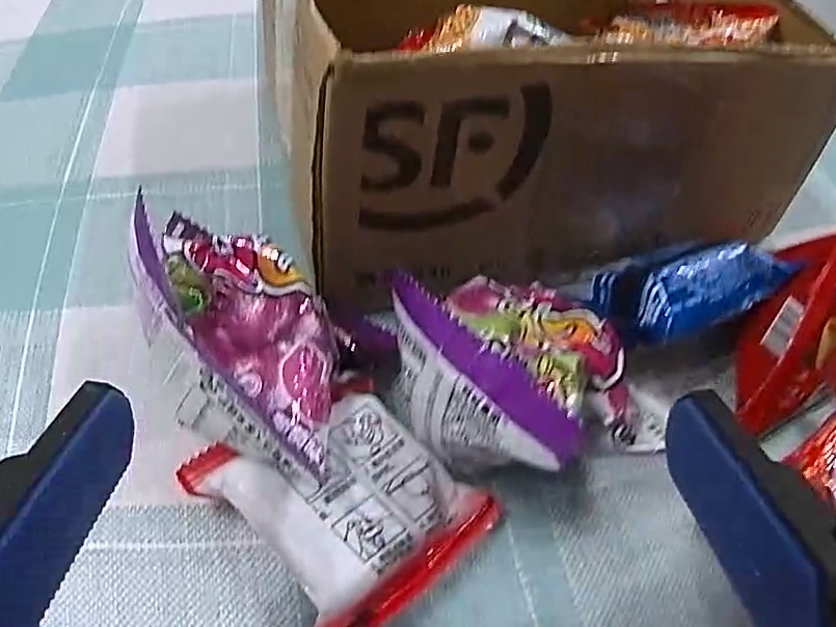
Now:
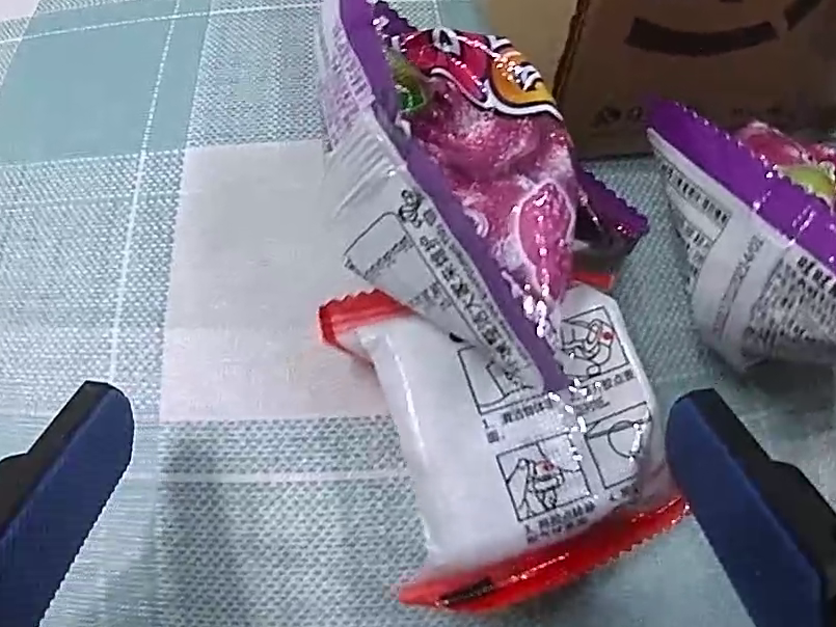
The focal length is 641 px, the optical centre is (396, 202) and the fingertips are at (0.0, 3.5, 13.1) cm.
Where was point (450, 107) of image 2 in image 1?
[229, 298]
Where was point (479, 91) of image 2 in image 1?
[251, 281]
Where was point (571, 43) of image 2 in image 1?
[316, 233]
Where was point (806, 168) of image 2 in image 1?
[497, 315]
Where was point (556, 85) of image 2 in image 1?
[313, 265]
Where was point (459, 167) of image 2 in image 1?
[240, 342]
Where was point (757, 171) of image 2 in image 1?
[447, 322]
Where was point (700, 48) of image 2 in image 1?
[426, 224]
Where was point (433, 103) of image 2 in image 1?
[216, 298]
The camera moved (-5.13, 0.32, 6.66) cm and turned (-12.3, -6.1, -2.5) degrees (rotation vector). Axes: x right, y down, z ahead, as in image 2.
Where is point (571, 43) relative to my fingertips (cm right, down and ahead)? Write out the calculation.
Match in image 1: (316, 233)
Lens distortion: small
Corrected for the turn = (316, 233) rotated by (12.3, 6.1, 2.5) degrees = (386, 93)
Shift in x = 386 - 571 = -185 px
Pixels from centre = 386 - 396 = -10 px
Depth = (focal length * move right - pixels from centre * move ahead) / shift = (641 * (-5.13) - (-10) * 6.66) / (-185) = (-3288.33 - (-66.6)) / (-185) = -3221.73 / (-185) = 17.4 cm
Right of the camera: about 5.0 cm
Down from the camera: about -4.5 cm
Offset = (right, down, depth) - fingertips = (5.0, -4.5, 17.4) - (0.0, 3.5, 13.1) = (5.0, -8.0, 4.3) cm
Would the fingertips close on that exact spot? no
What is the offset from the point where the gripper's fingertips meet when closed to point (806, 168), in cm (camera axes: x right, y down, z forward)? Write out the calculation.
Match in image 1: (497, 315)
Lens distortion: too large to triangulate
Estimated depth: about 14.0 cm
Right of the camera: about 10.5 cm
Down from the camera: about -0.9 cm
Offset = (right, down, depth) - fingertips = (10.5, -0.9, 14.0) - (0.0, 3.5, 13.1) = (10.5, -4.4, 0.9) cm
Would the fingertips close on that exact spot? no
